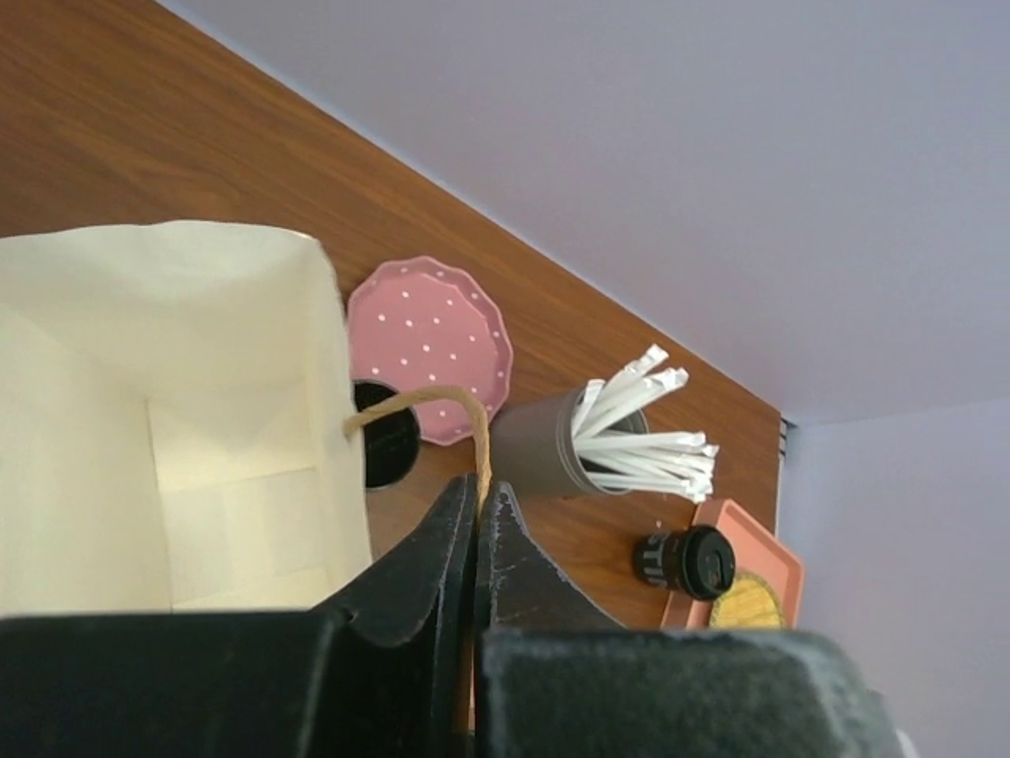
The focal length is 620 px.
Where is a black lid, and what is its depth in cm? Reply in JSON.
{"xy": [710, 559], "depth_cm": 71.1}
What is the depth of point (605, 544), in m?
0.76
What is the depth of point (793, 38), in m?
0.47
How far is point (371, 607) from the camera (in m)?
0.07
